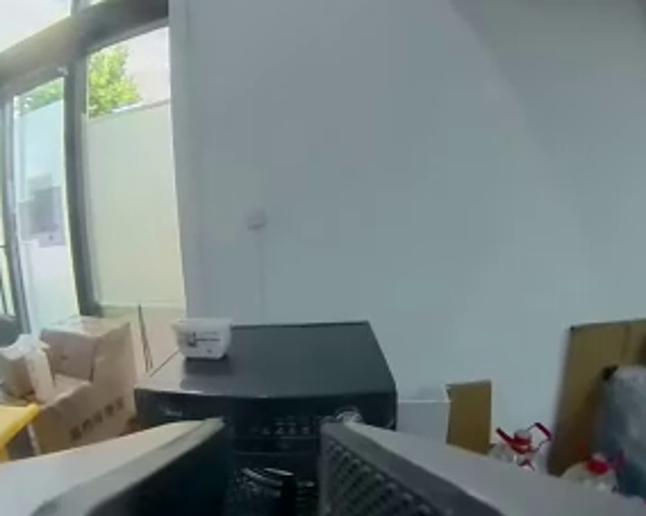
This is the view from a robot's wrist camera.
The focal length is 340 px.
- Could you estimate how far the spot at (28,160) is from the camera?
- approx. 2.02 m
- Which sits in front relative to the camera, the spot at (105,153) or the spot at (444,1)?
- the spot at (444,1)
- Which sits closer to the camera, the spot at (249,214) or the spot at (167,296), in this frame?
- the spot at (249,214)
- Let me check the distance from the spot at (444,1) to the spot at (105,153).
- approx. 2.12 m
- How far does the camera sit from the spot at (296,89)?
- approx. 1.40 m
